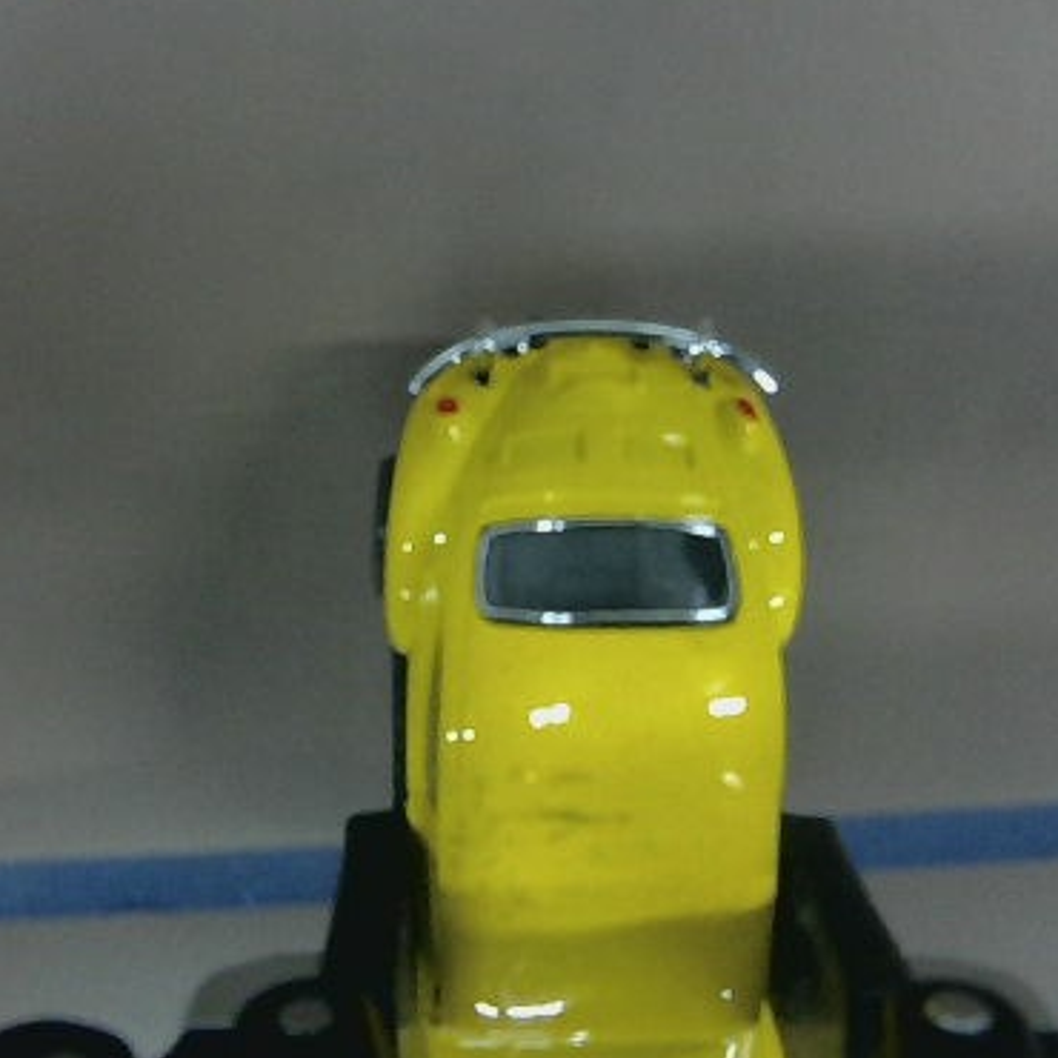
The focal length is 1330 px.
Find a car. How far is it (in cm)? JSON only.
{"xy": [601, 647], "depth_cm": 13.1}
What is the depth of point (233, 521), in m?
0.180
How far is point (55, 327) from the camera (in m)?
0.171
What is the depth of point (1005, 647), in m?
0.191
